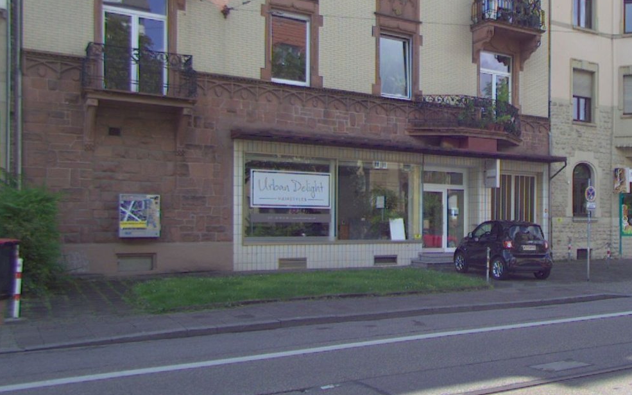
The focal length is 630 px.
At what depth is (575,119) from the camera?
74.9ft

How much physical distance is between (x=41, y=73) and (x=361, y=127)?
8261 millimetres

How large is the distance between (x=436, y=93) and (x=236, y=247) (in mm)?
7999

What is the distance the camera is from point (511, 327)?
870 cm

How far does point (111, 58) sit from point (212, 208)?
293 inches

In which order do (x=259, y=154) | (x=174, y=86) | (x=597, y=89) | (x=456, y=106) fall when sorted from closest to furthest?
(x=174, y=86), (x=259, y=154), (x=456, y=106), (x=597, y=89)

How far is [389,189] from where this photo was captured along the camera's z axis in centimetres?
2583

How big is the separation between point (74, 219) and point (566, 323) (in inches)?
466

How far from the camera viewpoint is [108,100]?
16.5 meters

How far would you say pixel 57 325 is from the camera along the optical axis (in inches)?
385

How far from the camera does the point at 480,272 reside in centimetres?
1662

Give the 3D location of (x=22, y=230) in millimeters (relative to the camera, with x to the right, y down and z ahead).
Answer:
(-5283, 602, 12821)

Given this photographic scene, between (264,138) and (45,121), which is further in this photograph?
(264,138)

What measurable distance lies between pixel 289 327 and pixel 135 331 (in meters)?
2.11

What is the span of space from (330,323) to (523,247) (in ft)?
27.4

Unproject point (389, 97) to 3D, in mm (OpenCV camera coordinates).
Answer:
(2328, -2998, 19657)

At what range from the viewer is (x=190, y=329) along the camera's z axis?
9694 millimetres

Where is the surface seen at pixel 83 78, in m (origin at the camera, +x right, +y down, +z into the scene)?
(-5.34, -2.68, 16.26)

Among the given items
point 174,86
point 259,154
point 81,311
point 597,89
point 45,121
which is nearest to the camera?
point 81,311

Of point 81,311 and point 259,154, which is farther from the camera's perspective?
point 259,154

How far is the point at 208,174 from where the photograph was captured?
17436 mm

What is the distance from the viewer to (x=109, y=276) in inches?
603

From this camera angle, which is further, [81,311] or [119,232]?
[119,232]
